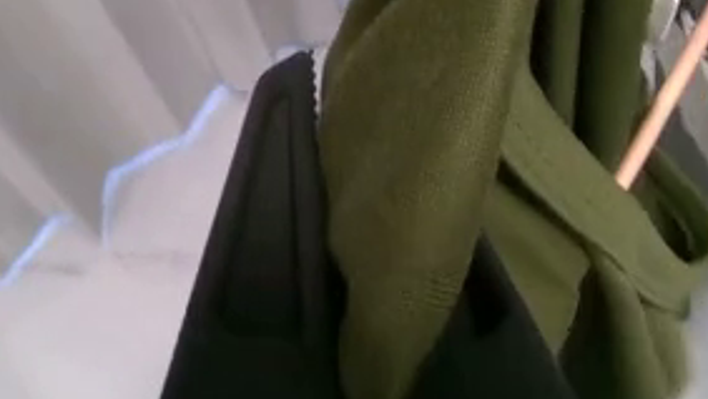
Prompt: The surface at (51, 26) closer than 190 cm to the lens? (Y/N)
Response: Y

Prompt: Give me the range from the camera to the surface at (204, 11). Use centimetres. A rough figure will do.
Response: 137 cm

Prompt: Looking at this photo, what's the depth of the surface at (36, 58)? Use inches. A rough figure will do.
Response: 48 in

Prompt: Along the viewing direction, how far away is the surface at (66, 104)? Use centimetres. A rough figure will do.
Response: 132 cm

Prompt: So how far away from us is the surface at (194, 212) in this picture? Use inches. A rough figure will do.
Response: 56 in

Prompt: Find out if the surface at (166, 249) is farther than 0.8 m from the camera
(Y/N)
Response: Y

